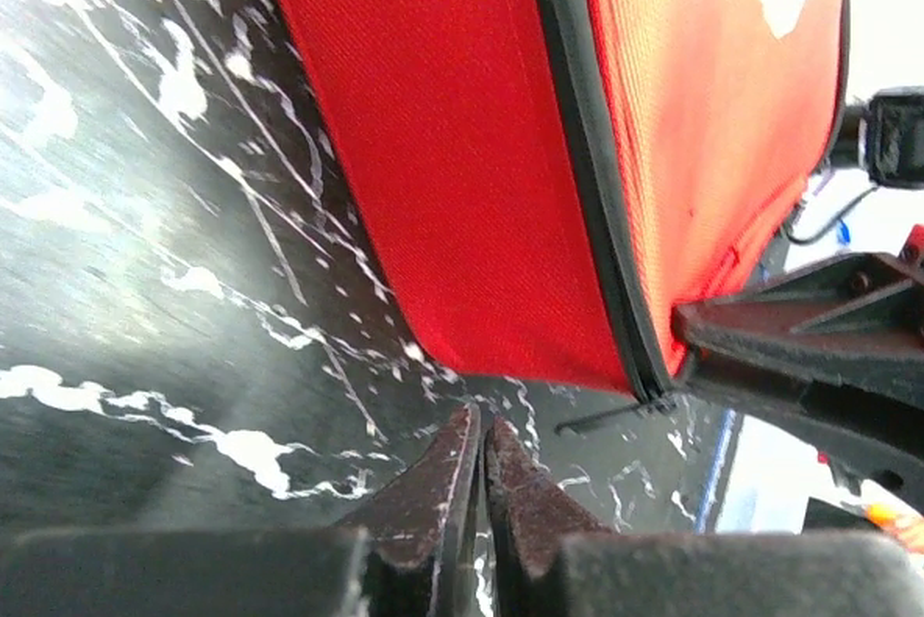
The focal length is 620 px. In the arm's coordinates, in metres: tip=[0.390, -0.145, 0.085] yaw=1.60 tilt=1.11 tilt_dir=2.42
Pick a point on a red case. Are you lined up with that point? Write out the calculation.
Red case: pixel (578, 153)
Spot straight below the gripper: (308, 392)
Error right in the picture: about 0.012 m
Error up in the picture: about 0.065 m
Picture right, in the arm's axes = (cos(yaw), sin(yaw)) = (cos(1.60), sin(1.60)) = (-0.029, 1.000)
Picture up, in the arm's axes = (-sin(yaw), cos(yaw)) = (-1.000, -0.029)
Move = error right * picture right + error up * picture up = 0.012 * (-0.029, 1.000) + 0.065 * (-1.000, -0.029) = (-0.065, 0.010) m
Target = tip + move = (0.390, -0.145) + (-0.065, 0.010) = (0.325, -0.135) m
Distance to move = sqrt((-0.065)^2 + 0.010^2) = 0.066 m
Lined up (within 0.02 m)? 0.066 >= 0.02, so no
